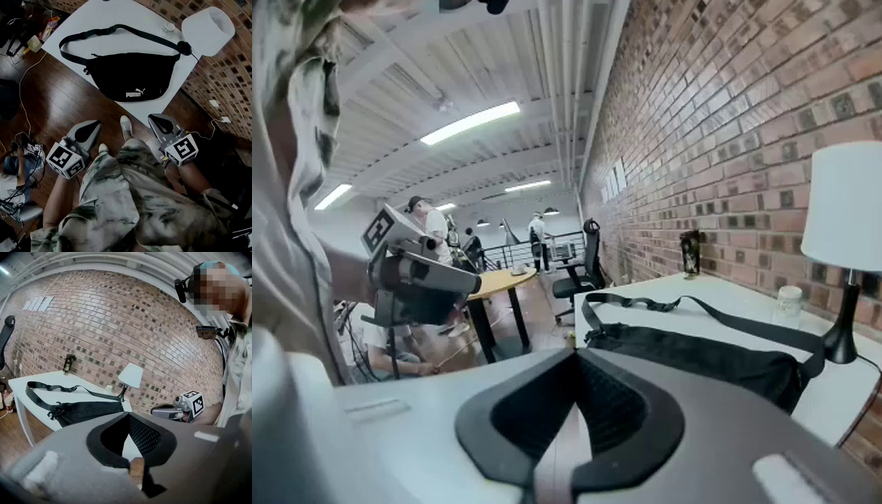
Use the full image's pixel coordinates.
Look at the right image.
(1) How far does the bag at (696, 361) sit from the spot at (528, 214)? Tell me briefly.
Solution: The distance separating the spot at (528, 214) and the bag at (696, 361) is roughly 16.5ft.
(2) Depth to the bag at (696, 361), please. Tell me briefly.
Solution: The range from the camera to the bag at (696, 361) is 0.8ft.
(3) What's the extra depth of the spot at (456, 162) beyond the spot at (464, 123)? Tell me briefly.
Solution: The range offset of the spot at (456, 162) beyond the spot at (464, 123) is 7.5ft.
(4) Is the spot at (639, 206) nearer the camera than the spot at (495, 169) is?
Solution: Yes
